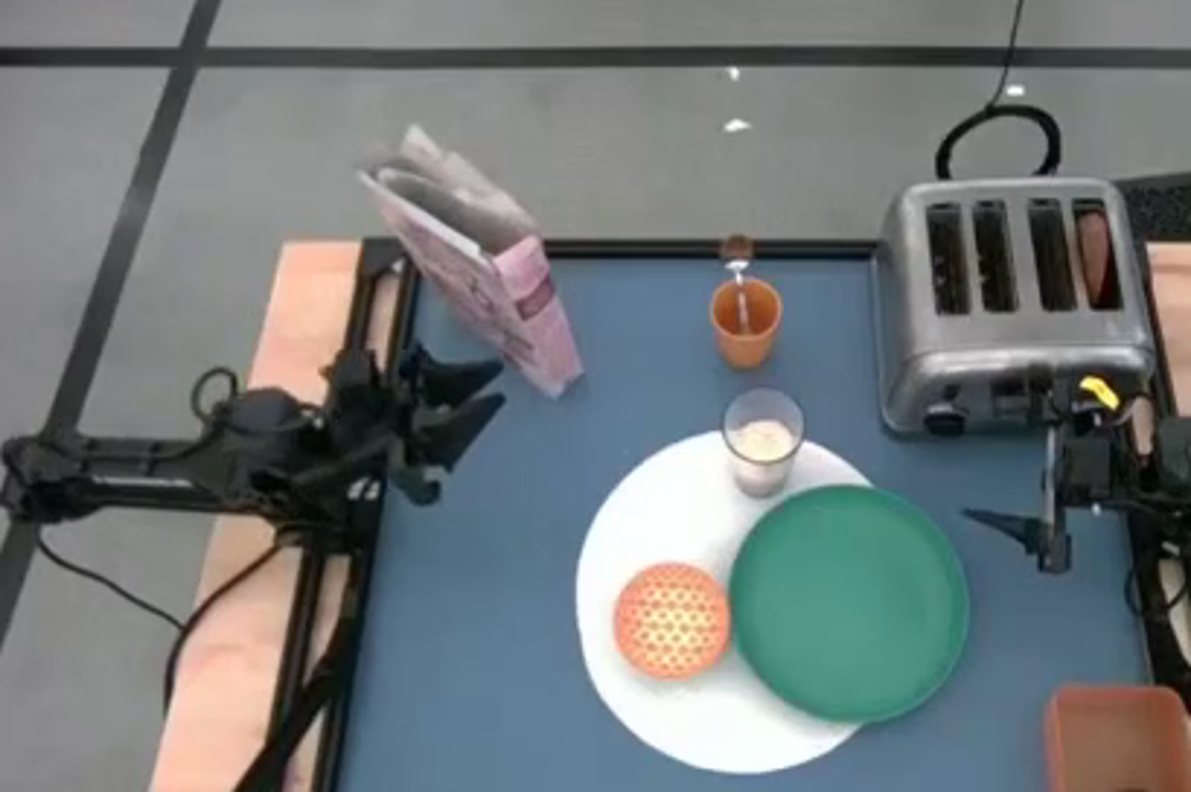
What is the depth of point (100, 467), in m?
0.832
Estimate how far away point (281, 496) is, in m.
0.856
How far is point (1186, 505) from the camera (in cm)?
85.2
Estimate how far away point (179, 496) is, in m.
0.903
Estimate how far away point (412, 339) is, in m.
0.871
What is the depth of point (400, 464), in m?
0.747
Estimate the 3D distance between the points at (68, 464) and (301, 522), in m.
0.201
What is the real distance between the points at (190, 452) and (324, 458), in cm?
13.8
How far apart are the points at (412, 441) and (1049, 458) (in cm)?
58.6
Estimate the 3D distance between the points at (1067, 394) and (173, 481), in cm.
83.4
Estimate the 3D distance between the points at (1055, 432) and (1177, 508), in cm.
12.7
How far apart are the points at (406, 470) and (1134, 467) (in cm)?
64.4
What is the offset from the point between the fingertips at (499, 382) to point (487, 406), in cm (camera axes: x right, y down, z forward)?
-0.4, 2.0, -2.5
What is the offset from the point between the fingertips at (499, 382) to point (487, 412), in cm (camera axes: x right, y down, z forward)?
-0.4, 2.5, -2.2
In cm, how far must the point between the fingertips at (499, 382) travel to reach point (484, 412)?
3.5
